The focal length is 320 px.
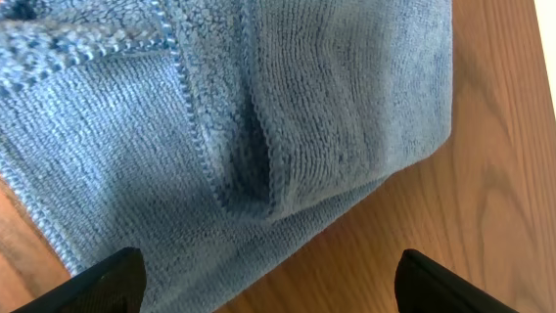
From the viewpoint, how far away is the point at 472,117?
212 millimetres

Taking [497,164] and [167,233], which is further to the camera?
[497,164]

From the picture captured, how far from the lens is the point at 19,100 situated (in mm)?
92

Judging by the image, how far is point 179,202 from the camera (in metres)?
0.120

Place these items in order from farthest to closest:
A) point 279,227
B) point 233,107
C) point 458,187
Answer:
point 458,187
point 279,227
point 233,107

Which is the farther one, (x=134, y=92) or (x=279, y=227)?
(x=279, y=227)

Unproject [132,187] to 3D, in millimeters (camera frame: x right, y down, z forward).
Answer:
(-52, 11, 112)

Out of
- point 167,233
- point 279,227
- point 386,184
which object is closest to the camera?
point 167,233

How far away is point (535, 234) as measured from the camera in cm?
27.3

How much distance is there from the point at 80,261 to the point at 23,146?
0.042m

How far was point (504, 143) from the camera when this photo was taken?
234 mm

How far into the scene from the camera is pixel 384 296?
0.193 m

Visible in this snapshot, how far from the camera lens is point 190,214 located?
0.122 metres

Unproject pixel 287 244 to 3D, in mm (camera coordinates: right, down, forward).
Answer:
(4, 40, 147)

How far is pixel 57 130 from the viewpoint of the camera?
9.8 centimetres

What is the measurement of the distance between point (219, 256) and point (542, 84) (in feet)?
0.903

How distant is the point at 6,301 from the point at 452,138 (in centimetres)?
23.4

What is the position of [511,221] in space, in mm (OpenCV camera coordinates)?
(182, 51, 252)

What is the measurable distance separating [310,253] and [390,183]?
6.2 centimetres

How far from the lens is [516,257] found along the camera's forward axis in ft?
0.860

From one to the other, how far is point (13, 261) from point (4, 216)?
16mm

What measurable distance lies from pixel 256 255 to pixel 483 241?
7.32 inches

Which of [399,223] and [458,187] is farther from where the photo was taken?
[458,187]
